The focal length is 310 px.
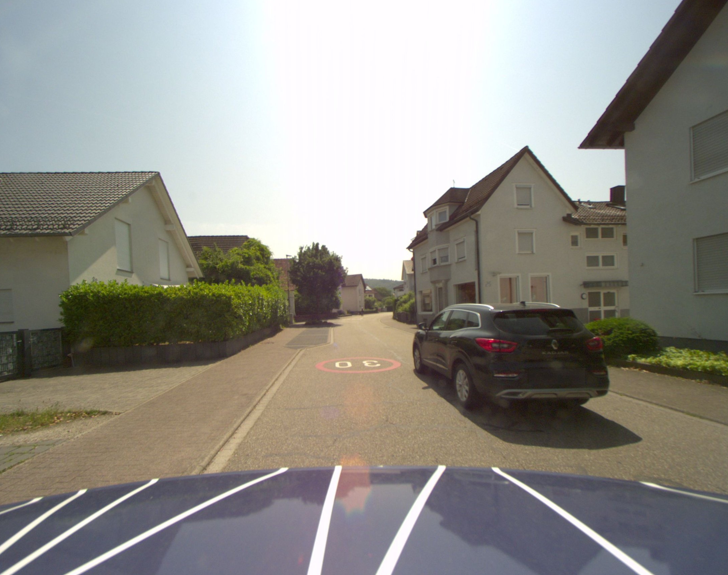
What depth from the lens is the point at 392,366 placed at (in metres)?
8.68

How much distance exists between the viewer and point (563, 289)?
1836 centimetres

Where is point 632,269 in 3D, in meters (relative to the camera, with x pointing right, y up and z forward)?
(7.72, 0.48, 9.72)

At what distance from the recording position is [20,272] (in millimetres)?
9072

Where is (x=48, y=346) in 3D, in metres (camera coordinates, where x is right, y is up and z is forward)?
(-9.68, -1.79, 8.44)

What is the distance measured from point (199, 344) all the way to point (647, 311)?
14.6 meters

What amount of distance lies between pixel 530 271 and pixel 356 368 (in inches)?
542

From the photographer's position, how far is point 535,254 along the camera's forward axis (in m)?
18.1

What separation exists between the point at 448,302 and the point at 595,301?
806cm

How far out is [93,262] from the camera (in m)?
10.6

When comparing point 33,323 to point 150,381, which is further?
point 33,323

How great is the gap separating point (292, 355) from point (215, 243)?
22620 mm

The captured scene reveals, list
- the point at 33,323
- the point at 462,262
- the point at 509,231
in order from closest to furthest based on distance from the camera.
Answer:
the point at 33,323 → the point at 509,231 → the point at 462,262

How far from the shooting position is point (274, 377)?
7404 millimetres

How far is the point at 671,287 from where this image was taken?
8.74 meters

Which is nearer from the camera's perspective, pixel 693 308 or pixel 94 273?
pixel 693 308

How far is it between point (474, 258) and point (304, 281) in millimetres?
16602

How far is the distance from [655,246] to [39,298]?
1852cm

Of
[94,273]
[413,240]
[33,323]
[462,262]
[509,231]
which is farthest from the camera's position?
[413,240]

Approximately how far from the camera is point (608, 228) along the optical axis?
20.1 meters

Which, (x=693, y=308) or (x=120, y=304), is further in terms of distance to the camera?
(x=120, y=304)

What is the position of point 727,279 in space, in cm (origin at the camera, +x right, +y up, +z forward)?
(818, 12, 776)

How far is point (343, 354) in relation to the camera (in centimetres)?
1128
